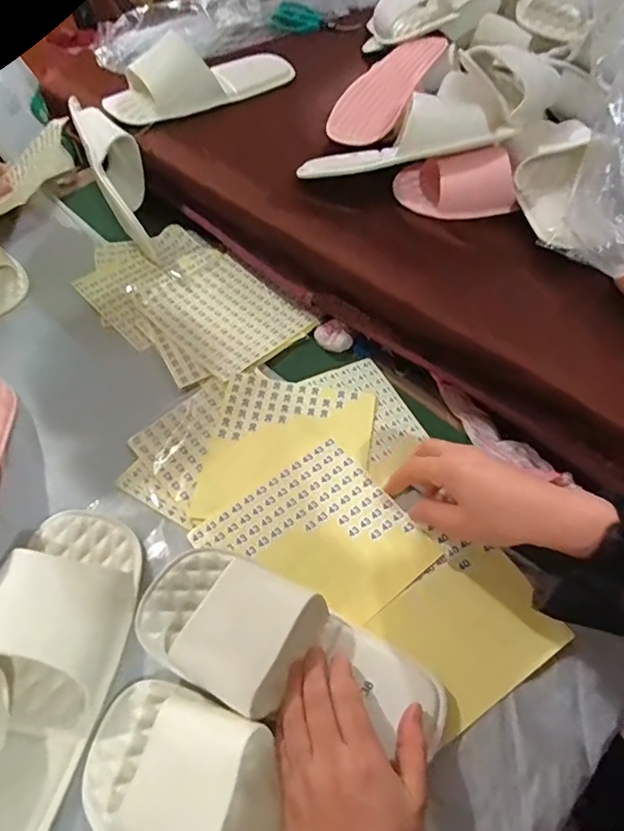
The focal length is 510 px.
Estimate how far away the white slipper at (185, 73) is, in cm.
70.8
